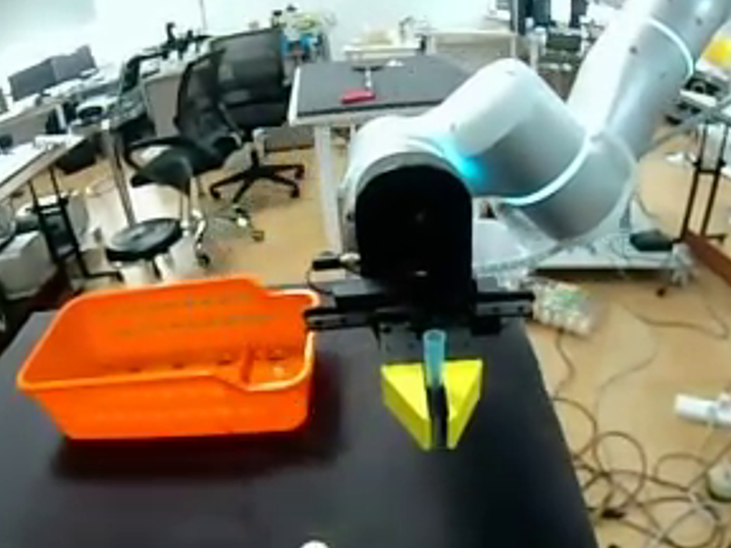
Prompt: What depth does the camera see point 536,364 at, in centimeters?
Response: 53.7 centimeters

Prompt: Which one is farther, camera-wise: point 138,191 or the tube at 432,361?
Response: point 138,191

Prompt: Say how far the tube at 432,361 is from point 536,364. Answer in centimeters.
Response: 34.1 centimeters

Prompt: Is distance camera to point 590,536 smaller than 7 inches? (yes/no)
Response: no

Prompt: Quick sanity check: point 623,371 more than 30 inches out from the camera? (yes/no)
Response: yes

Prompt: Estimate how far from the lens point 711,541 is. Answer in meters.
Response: 1.020 meters

